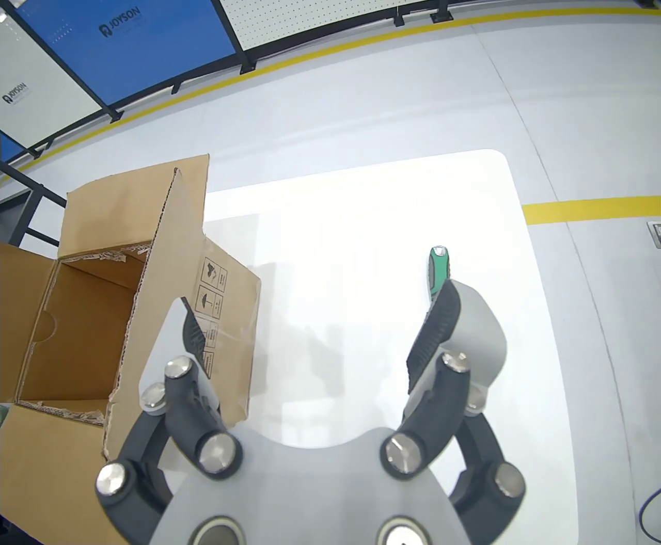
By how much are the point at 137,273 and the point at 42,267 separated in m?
0.14

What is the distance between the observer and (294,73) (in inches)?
69.88

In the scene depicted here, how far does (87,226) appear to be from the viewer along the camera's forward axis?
0.37 m

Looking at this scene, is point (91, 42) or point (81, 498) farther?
point (91, 42)

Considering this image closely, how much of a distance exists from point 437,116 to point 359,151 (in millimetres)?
465

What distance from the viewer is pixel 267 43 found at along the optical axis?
1825 millimetres

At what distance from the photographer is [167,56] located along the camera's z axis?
1.85 m

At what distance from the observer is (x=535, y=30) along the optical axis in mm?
1345

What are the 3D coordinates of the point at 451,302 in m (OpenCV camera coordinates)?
(0.045, 0.010, 0.086)

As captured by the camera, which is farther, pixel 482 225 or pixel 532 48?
pixel 532 48

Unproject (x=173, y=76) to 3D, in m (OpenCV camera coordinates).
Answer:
(-1.248, -1.681, 1.997)

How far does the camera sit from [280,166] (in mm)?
1454

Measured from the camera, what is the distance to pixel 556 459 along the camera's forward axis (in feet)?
0.87

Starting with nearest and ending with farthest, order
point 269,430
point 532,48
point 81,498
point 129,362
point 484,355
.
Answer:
point 484,355 → point 129,362 → point 81,498 → point 269,430 → point 532,48

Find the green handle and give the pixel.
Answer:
[437,269]

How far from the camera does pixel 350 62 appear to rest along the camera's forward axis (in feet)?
5.43

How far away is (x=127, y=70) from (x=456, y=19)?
8.441 feet

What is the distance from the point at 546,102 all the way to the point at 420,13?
3.773 feet
